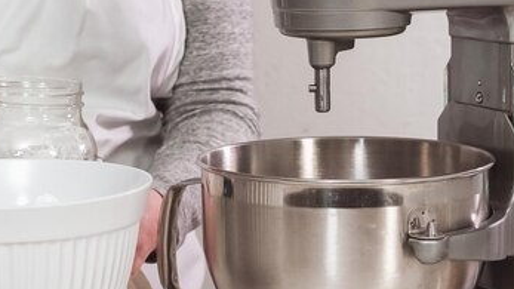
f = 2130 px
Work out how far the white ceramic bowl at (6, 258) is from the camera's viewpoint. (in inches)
about 61.2 inches

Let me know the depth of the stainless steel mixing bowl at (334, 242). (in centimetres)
about 166.0 centimetres

